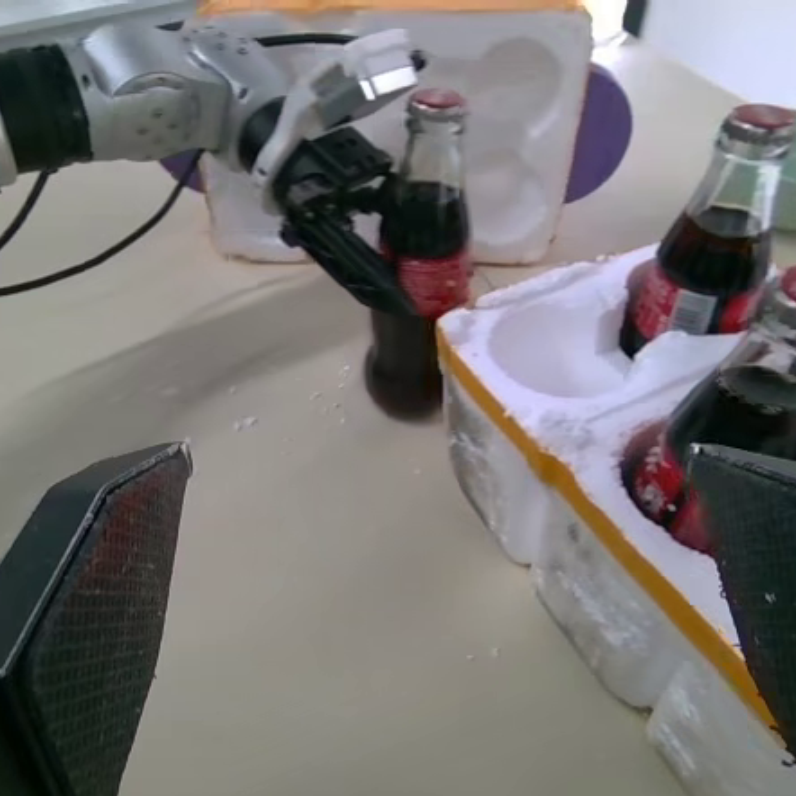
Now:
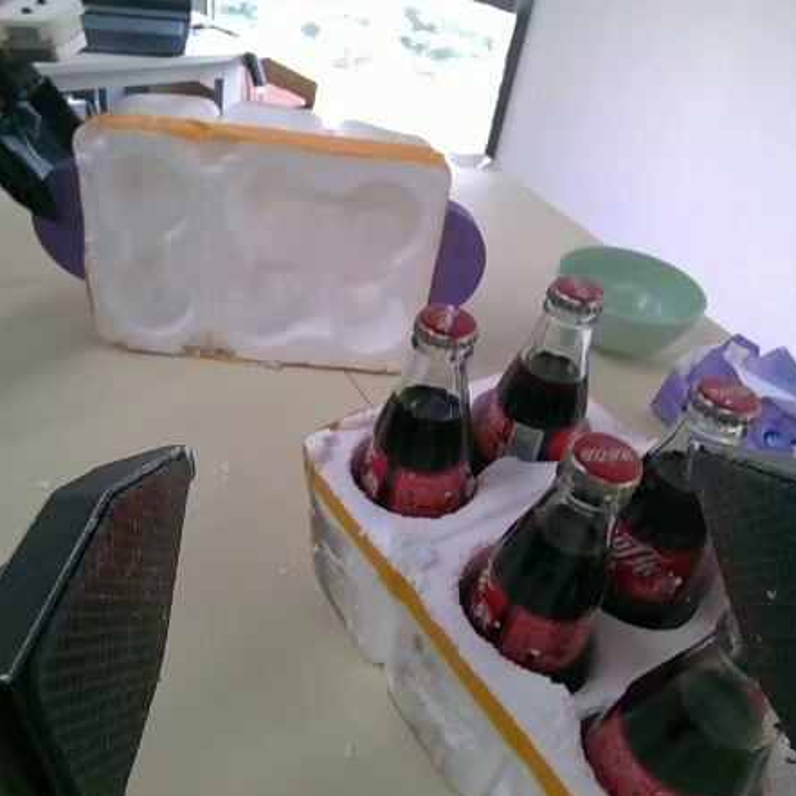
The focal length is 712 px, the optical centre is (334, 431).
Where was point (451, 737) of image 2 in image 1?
[611, 635]
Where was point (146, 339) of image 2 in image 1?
[267, 248]
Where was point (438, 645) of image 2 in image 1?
[598, 531]
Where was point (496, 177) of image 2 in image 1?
[639, 53]
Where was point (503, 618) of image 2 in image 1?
[679, 500]
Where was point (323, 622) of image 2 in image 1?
[463, 521]
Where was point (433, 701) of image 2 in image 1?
[590, 596]
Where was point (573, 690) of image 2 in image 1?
hidden
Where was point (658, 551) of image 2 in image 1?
out of view
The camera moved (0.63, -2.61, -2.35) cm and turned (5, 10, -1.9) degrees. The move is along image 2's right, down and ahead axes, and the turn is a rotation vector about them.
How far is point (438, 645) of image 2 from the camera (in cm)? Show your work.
In image 1: (598, 531)
Lens distortion: small
With the camera's turn undone = (598, 531) rotated by (-5, -10, 1.9) degrees = (463, 596)
Disparity in y = 596 - 645 = -49 px
Pixels from centre = 596 - 431 = 165 px
Depth = (focal length * move down - pixels from centre * move ahead) / disparity = (712 * (-2.61) - 165 * (-2.35)) / (-49) = (-1858.32 - (-387.75)) / (-49) = -1470.57 / (-49) = 30.0 cm
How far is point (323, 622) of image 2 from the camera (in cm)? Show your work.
In image 1: (463, 521)
Lens distortion: small
With the camera's turn undone = (463, 521) rotated by (-5, -10, 1.9) degrees = (334, 585)
Disparity in y = 585 - 622 = -37 px
Pixels from centre = 585 - 431 = 154 px
Depth = (focal length * move down - pixels from centre * move ahead) / disparity = (712 * (-2.61) - 154 * (-2.35)) / (-37) = (-1858.32 - (-361.9)) / (-37) = -1496.42 / (-37) = 40.4 cm
